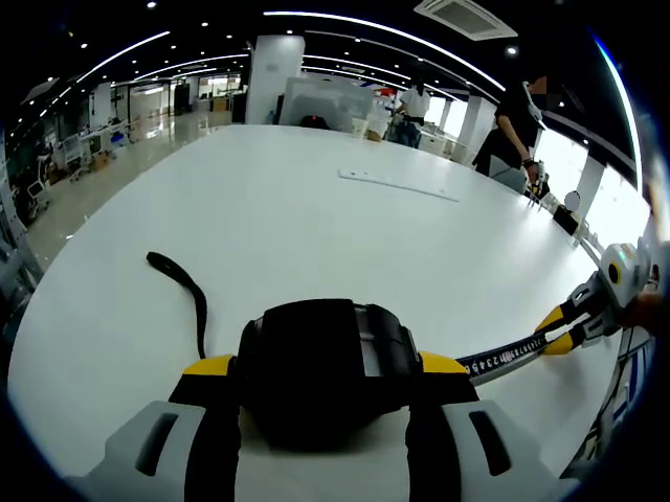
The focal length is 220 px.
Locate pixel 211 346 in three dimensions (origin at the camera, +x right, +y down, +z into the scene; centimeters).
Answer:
(-8.7, 6.8, 13.6)

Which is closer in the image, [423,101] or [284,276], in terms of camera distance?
[284,276]

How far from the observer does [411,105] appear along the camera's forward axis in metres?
2.16

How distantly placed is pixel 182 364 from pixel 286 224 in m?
0.20

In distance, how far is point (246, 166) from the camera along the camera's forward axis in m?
0.40

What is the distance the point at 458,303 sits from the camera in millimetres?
210

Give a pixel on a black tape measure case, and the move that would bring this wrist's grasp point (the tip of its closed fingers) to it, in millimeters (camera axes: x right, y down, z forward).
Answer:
[328, 360], offset (-4, -24, -50)

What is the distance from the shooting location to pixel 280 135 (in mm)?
672

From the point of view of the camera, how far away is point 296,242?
243 mm

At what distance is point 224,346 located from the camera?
13.9cm

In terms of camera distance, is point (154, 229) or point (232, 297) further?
point (154, 229)

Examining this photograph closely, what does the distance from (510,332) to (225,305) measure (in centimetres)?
30.5

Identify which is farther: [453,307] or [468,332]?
[453,307]

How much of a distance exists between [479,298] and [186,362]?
11.95 inches

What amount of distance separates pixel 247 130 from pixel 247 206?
650mm

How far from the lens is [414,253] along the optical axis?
10.44 inches

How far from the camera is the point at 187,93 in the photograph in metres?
3.46

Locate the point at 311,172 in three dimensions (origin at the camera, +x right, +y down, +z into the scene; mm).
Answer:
(-38, -167, 421)
